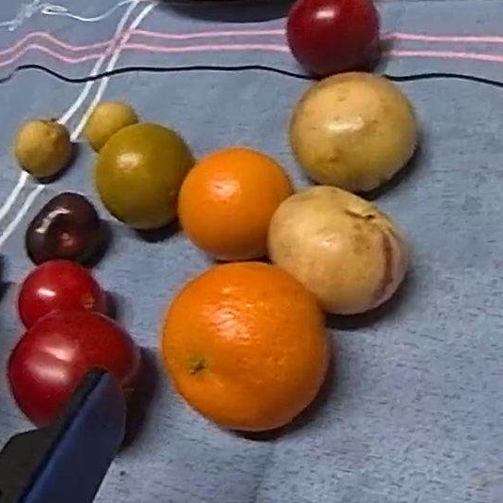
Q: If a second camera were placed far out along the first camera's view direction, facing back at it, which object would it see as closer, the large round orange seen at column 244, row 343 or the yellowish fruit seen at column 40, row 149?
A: The yellowish fruit.
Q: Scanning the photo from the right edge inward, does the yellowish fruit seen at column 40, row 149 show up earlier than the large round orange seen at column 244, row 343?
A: No.
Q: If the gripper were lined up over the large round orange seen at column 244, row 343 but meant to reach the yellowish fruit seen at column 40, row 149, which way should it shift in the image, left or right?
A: Left.
